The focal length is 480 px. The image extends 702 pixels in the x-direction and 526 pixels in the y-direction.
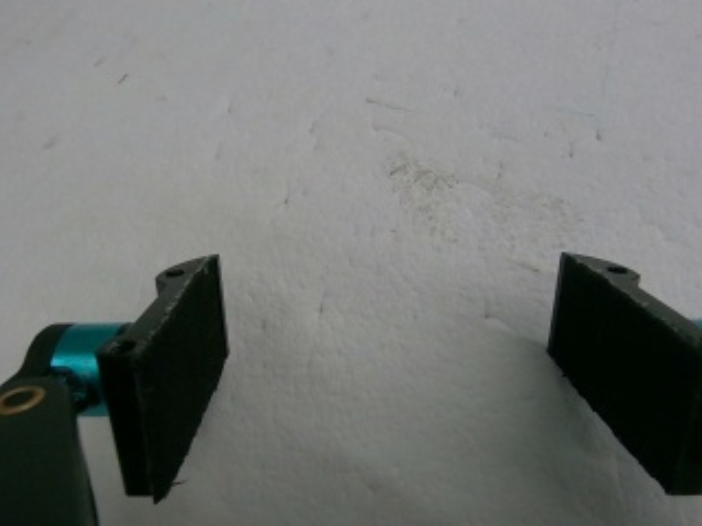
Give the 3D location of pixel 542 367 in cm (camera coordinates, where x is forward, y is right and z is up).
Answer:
(10.7, 4.3, -2.3)

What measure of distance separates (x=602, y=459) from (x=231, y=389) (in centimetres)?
8.0

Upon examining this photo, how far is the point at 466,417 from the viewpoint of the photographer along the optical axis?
0.103 meters

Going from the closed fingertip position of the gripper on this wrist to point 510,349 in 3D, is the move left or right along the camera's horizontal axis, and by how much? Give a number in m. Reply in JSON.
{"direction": "right", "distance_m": 0.030}

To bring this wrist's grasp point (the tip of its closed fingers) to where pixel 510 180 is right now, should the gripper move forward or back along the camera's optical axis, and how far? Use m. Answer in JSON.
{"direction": "forward", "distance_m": 0.022}

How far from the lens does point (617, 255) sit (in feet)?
0.394

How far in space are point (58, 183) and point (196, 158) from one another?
0.146 ft

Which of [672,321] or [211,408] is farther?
[211,408]

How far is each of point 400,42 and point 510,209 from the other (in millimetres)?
78

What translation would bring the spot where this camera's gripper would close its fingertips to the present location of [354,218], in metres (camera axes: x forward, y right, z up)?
(0.019, -0.005, 0.021)

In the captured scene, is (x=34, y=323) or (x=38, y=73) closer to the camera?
(x=34, y=323)

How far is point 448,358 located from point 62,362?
7.7 centimetres

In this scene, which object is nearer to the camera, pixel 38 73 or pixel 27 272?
pixel 27 272

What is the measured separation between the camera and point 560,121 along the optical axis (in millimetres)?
143

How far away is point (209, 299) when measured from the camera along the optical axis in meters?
0.087

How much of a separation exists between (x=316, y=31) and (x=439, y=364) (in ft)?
0.428

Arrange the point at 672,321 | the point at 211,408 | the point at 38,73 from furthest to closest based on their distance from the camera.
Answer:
the point at 38,73 > the point at 211,408 > the point at 672,321

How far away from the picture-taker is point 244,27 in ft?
0.588

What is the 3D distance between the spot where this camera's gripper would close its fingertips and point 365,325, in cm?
0.8

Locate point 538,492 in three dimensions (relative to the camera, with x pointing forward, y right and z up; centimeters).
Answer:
(9.5, 3.7, -4.6)

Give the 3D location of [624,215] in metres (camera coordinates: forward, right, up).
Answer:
(0.126, 0.071, 0.012)

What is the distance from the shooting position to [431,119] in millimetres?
148

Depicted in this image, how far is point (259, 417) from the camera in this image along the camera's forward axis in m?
0.106

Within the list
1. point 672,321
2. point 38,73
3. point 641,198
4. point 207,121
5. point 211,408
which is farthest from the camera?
point 38,73

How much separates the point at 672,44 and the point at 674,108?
0.030 meters

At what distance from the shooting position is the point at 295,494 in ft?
0.320

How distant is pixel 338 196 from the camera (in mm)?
135
